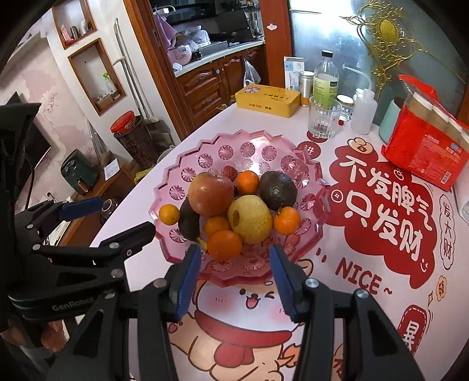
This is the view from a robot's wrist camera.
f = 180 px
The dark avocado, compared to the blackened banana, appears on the right side in the image.
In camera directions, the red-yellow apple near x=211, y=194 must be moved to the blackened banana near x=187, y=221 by 3.8 cm to the left, 3.9 cm down and 1.5 cm forward.
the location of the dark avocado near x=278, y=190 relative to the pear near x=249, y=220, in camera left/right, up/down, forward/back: 4.3 cm to the right, 4.0 cm up and 1.8 cm forward
